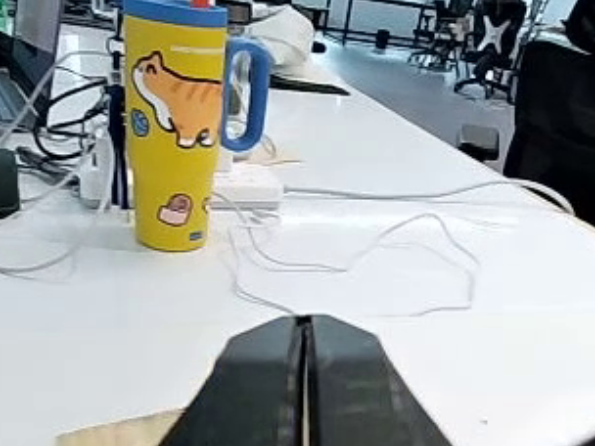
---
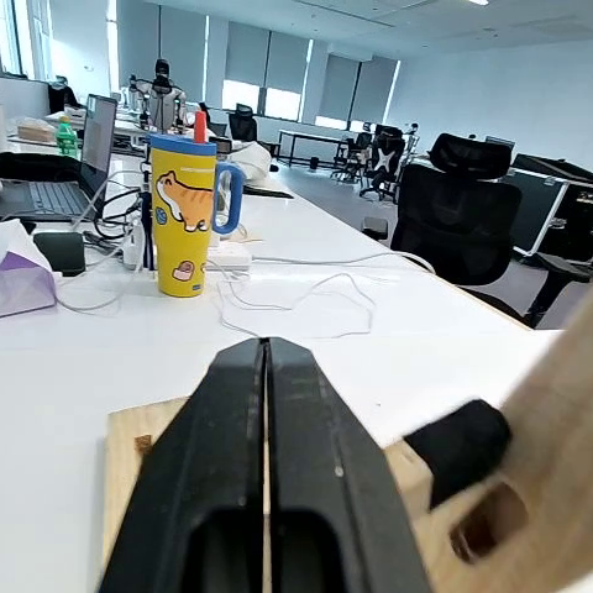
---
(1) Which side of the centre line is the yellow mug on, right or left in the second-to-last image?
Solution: left
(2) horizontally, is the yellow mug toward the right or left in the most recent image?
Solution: left
